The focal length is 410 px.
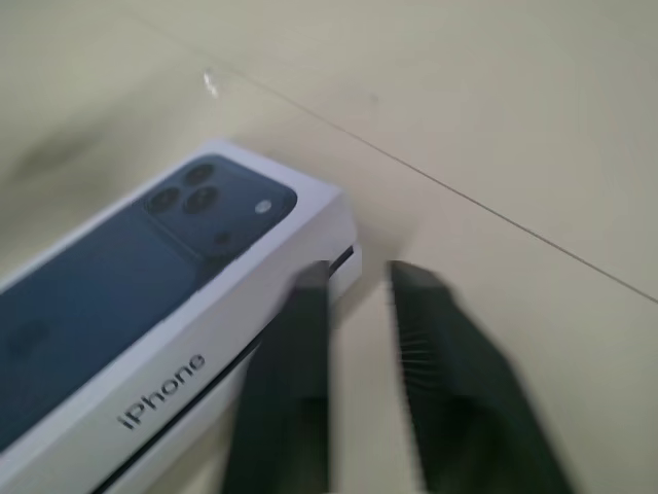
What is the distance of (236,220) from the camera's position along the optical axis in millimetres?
140

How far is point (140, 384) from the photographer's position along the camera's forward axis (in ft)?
0.361

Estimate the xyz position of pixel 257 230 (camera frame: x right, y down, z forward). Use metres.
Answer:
(-0.022, -0.006, 0.135)

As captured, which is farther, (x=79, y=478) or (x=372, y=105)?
(x=372, y=105)

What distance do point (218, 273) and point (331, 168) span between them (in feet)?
0.361

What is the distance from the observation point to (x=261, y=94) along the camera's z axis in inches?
10.30

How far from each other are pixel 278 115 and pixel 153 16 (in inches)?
8.24

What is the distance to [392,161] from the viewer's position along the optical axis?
211 mm

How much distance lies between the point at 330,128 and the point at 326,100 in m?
0.027

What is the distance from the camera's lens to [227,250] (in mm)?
128

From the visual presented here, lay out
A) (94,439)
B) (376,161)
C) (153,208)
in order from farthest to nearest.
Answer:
1. (376,161)
2. (153,208)
3. (94,439)

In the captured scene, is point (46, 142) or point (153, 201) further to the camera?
point (46, 142)

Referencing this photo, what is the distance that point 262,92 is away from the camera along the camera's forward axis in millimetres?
263

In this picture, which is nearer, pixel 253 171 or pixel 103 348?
pixel 103 348

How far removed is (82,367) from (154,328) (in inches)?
0.79

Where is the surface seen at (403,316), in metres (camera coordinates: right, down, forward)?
(0.016, 0.014, 0.079)

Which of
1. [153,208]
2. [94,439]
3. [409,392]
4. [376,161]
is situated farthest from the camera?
[376,161]

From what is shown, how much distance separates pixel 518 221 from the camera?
0.178m

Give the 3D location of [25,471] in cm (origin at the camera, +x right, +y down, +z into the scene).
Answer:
(-7.5, 5.7, 10.1)

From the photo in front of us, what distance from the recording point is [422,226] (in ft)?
0.603

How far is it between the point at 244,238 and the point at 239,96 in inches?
6.52

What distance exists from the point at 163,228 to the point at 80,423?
64mm

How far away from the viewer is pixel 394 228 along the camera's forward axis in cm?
18.5
